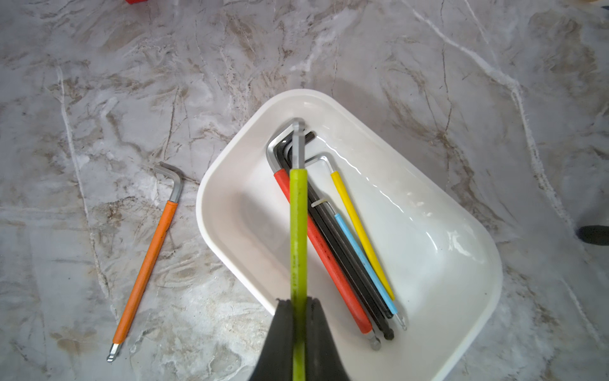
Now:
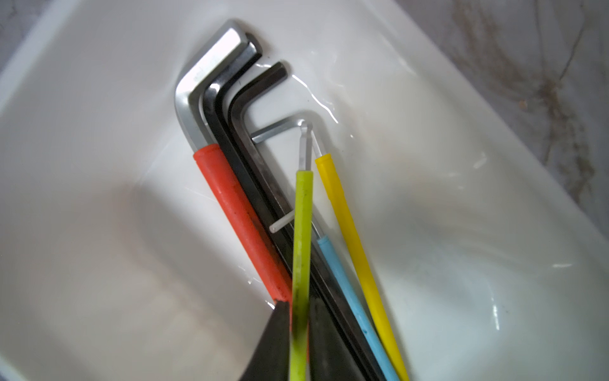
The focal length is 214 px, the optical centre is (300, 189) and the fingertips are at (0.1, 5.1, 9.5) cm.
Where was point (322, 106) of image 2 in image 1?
[332, 149]
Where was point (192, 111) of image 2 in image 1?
[274, 154]
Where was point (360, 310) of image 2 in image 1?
[360, 250]
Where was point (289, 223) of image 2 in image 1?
[318, 204]
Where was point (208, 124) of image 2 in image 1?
[280, 160]
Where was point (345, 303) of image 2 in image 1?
[350, 247]
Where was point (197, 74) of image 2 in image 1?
[278, 139]
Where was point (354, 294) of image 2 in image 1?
[356, 242]
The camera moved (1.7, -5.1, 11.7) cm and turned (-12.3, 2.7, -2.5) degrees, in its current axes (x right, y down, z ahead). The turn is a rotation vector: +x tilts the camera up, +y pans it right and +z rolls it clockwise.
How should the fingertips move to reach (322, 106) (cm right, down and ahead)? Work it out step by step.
Match in image 1: (332, 149)
Lens distortion: small
With the camera's turn undone = (332, 149) rotated by (12.3, -2.7, 2.5) degrees = (326, 100)
Parallax in y = 100 - 106 = -6 px, too small to triangulate
Depth by eye ~ 11.7 cm
Right of the camera ~ 1.2 cm
Down from the camera ~ -4.2 cm
From the fingertips = (right, down, depth) - fingertips = (1.2, -4.2, 11.7) - (0.1, 5.1, 9.5) = (1.1, -9.3, 2.2) cm
Would closing now pinch that exact spot? no
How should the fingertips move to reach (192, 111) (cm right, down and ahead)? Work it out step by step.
Match in image 1: (274, 154)
Lens distortion: small
With the camera's turn undone = (274, 154) rotated by (12.3, -2.7, 2.5) degrees = (264, 102)
Parallax in x = 264 - 192 = 72 px
Pixels from centre = 264 - 300 = -36 px
Depth = (focal length * move right - pixels from centre * move ahead) / parallax = (214 * 1.7 - (-36) * 11.7) / 72 = (363.8 - (-421.2)) / 72 = 785 / 72 = 10.9 cm
Right of the camera ~ -5.5 cm
Down from the camera ~ -3.7 cm
From the fingertips = (right, down, depth) - fingertips = (-5.5, -3.7, 10.9) - (0.1, 5.1, 9.5) = (-5.6, -8.8, 1.4) cm
Would closing now pinch that exact spot? no
